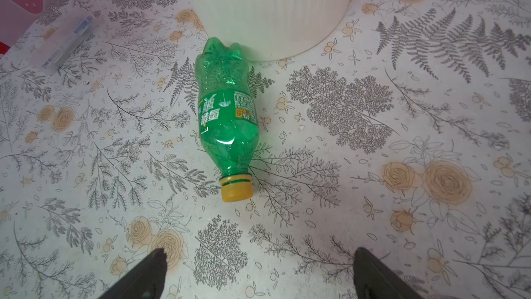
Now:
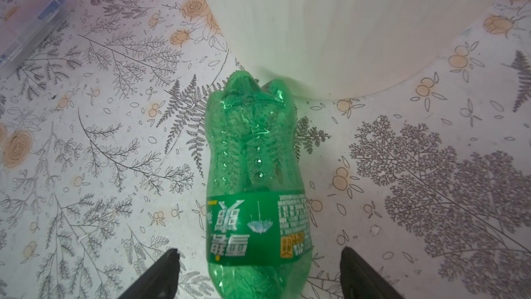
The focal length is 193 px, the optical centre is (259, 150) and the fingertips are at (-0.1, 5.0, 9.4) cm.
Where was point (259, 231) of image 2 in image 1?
[224, 106]
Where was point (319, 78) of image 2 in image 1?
[261, 43]
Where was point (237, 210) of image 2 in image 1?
[213, 99]
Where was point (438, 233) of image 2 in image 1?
[335, 123]
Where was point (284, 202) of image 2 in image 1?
[237, 94]
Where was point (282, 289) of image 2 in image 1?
[238, 131]
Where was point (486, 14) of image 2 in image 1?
[363, 3]
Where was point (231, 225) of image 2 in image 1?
[210, 107]
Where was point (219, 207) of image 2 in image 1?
[204, 101]
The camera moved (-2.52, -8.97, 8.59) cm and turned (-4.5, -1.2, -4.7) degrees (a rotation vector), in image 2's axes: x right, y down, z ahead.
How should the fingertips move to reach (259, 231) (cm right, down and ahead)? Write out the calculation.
In image 1: (224, 106)
Lens distortion: small, but non-square pixels can throw off triangulation
Estimated depth ≈ 9.0 cm
Right of the camera ≈ 0.0 cm
Down from the camera ≈ 3.5 cm
Offset = (right, down, depth) - fingertips = (0.0, 3.5, 9.0) - (-0.1, 5.0, 9.4) = (0.1, -1.5, -0.4) cm
Would the fingertips close on that exact spot? maybe
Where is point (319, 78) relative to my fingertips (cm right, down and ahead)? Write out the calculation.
In image 1: (261, 43)
Lens distortion: small, but non-square pixels can throw off triangulation
Estimated depth ≈ 13.3 cm
Right of the camera ≈ 4.1 cm
Down from the camera ≈ -4.6 cm
Offset = (right, down, depth) - fingertips = (4.1, -4.6, 13.3) - (-0.1, 5.0, 9.4) = (4.2, -9.6, 3.9) cm
Would the fingertips close on that exact spot? no
